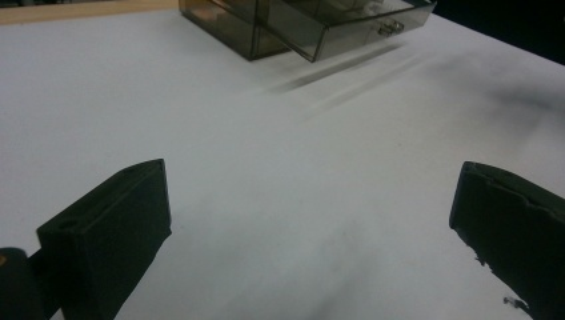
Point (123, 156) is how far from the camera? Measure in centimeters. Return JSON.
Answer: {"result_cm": 18}
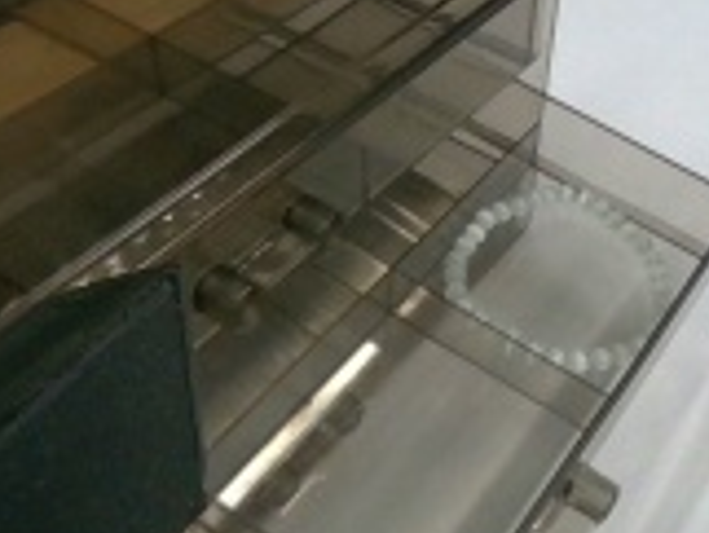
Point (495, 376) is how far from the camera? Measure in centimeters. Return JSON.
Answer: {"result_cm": 28}
